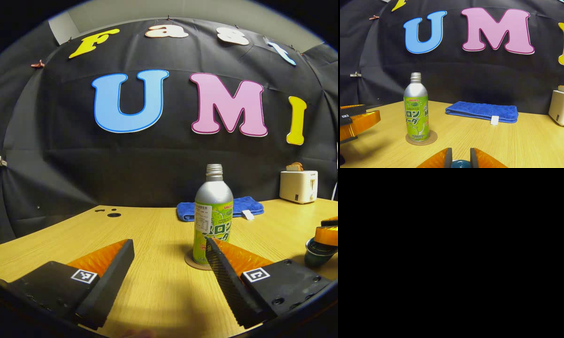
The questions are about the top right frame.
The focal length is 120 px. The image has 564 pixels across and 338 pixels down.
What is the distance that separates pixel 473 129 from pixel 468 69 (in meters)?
0.33

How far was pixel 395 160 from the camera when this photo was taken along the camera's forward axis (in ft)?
0.48

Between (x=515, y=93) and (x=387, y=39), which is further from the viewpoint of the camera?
(x=387, y=39)

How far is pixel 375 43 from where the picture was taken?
2.327 ft

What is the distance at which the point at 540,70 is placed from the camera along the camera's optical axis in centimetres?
39.1

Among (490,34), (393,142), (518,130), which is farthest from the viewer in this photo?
(490,34)

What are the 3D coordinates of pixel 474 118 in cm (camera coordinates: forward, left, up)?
(40.5, -8.6, -14.8)

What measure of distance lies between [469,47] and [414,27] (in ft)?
1.26

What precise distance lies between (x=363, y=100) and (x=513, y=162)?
2.807ft

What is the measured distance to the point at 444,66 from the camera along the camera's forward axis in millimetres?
593

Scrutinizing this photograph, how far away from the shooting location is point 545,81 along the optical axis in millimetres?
390

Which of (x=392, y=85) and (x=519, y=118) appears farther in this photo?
(x=392, y=85)

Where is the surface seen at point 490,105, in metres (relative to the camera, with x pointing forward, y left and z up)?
(0.523, -0.190, -0.119)

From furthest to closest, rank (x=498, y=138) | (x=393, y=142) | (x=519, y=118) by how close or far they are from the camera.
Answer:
(x=519, y=118), (x=498, y=138), (x=393, y=142)

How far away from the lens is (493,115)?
39.6 centimetres

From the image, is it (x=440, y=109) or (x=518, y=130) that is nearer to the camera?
(x=518, y=130)

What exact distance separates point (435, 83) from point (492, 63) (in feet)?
1.12

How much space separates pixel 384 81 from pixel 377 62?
18.9cm

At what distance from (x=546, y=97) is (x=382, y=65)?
43.15 inches

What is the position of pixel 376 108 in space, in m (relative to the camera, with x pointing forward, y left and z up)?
(0.545, 0.452, -0.142)

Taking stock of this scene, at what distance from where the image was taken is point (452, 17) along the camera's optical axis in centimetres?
50.3

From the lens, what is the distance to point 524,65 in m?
0.42

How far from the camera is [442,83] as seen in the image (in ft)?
2.05
